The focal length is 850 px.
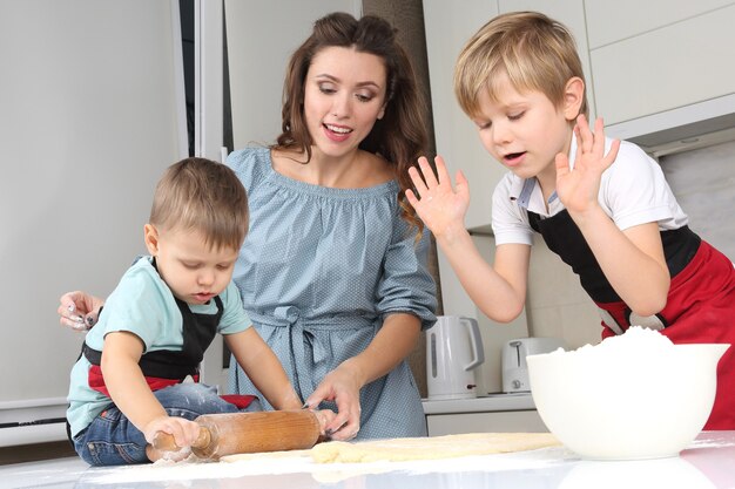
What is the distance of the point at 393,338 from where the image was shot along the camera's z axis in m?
1.62

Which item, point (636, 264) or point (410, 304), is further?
point (410, 304)

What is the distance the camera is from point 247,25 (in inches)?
102

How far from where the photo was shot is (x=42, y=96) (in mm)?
2373

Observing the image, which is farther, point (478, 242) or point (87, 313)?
point (478, 242)

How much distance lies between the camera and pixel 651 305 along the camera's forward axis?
1118 millimetres

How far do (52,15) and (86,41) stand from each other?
0.12 metres

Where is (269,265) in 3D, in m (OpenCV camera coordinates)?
(-0.20, 0.04, 1.69)

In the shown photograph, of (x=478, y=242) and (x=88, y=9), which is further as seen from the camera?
(x=478, y=242)

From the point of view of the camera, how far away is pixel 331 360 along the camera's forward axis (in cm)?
165

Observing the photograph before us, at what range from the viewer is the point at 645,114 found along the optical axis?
7.87 ft

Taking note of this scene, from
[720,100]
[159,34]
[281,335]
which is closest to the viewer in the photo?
[281,335]

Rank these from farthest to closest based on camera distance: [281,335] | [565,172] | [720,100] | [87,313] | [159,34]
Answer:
1. [159,34]
2. [720,100]
3. [281,335]
4. [87,313]
5. [565,172]

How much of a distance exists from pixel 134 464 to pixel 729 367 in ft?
2.78

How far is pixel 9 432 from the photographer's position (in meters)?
2.11

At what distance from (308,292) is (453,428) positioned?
1.05 m

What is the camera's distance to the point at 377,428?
1644mm

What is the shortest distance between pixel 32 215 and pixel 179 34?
762mm

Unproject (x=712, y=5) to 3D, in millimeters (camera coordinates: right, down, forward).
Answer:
(915, -636, 2252)

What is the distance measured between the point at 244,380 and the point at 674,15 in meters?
1.56

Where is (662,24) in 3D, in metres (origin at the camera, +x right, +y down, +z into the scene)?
(0.82, -0.61, 2.36)

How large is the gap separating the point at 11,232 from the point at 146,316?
1.34 meters

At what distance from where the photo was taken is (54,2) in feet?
7.95
